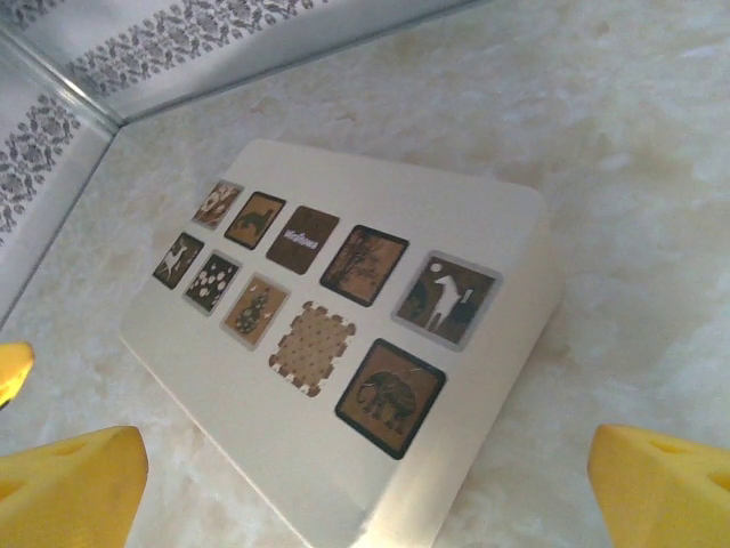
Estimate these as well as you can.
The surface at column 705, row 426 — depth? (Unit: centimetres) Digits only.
19.8

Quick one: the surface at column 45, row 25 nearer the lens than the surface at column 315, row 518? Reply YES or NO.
NO

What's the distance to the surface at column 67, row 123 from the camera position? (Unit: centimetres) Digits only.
76.1

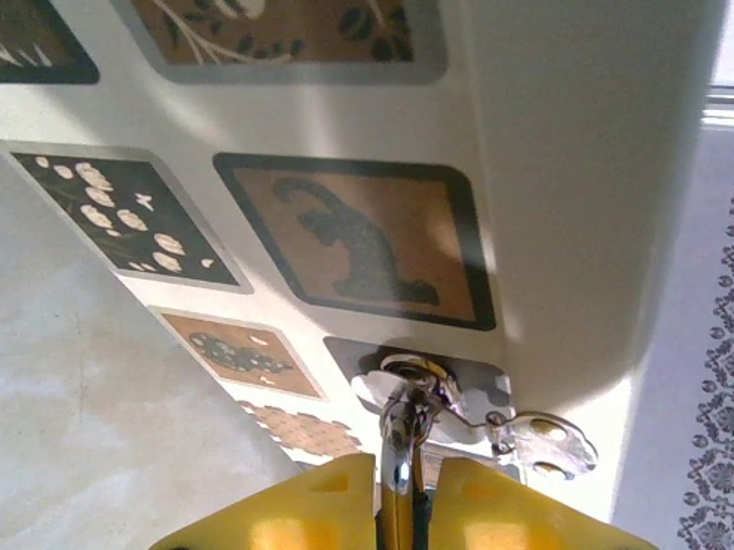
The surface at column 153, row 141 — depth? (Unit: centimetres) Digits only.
6.3

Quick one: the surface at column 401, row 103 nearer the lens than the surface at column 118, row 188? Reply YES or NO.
YES

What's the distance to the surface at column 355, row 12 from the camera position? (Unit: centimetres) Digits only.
4.1

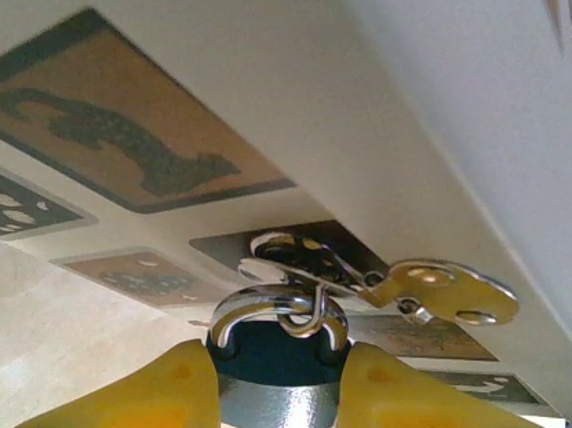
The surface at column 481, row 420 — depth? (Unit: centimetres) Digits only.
7.0

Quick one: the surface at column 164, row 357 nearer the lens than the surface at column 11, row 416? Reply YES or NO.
YES

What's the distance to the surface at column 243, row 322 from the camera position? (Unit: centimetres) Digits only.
9.3

